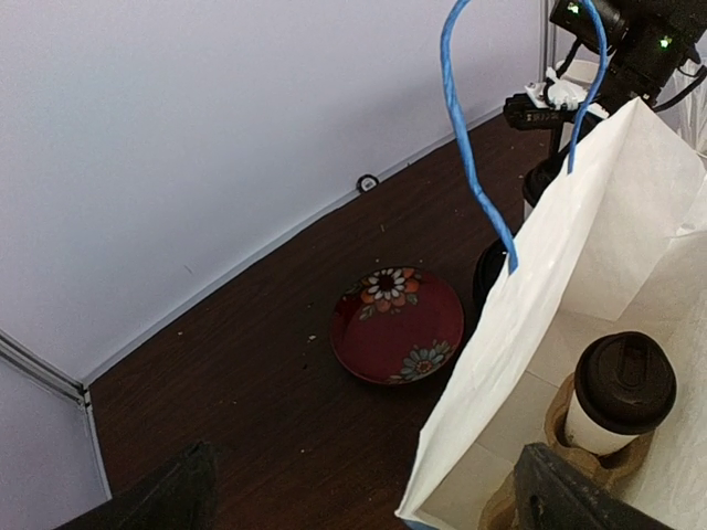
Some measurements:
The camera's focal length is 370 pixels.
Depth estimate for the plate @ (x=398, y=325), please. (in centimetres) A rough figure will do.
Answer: 43 cm
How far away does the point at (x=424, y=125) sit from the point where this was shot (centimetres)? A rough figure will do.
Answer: 65 cm
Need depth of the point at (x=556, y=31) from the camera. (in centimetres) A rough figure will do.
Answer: 64 cm
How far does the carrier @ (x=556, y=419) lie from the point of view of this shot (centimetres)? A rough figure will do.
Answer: 30 cm
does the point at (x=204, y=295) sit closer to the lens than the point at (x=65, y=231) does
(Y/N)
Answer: N
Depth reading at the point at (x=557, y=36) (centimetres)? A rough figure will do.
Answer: 65 cm
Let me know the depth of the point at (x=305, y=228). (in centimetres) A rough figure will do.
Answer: 58 cm
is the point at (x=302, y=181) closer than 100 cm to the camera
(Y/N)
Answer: Y
